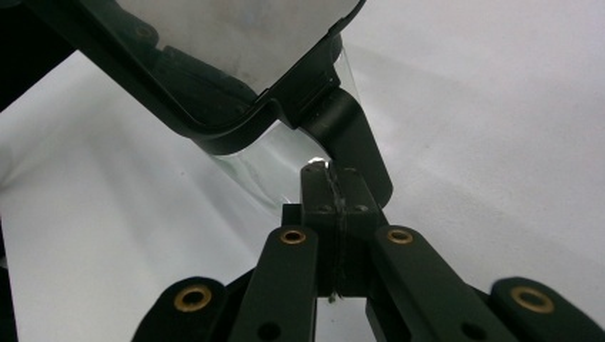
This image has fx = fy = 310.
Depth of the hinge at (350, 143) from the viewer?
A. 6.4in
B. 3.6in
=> B.
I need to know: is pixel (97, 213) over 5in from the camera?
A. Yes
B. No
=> A.
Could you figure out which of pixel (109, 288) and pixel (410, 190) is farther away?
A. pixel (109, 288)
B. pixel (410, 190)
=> A.
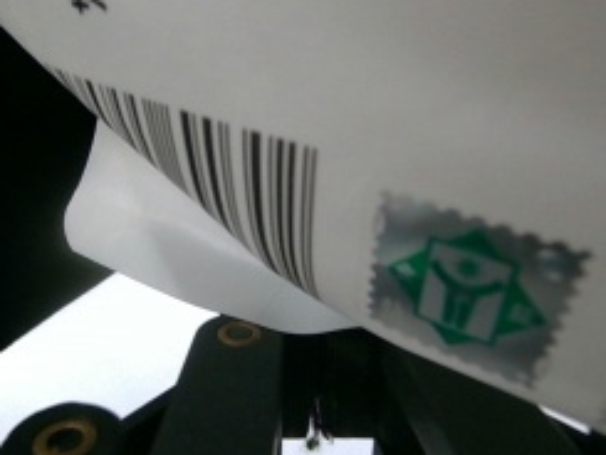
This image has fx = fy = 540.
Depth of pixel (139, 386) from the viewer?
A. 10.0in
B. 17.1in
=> A.
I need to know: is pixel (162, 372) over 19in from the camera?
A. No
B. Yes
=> A.
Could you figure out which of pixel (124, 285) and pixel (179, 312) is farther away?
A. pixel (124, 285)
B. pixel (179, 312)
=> A.
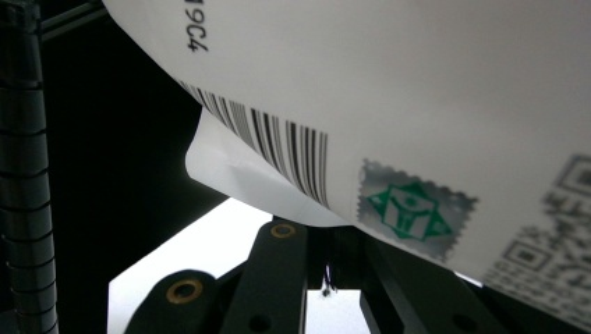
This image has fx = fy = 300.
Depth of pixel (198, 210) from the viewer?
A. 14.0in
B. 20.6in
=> A.
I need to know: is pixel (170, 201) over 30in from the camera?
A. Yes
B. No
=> B.
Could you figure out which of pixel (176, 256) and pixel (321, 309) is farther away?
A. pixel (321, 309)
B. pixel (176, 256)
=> B.
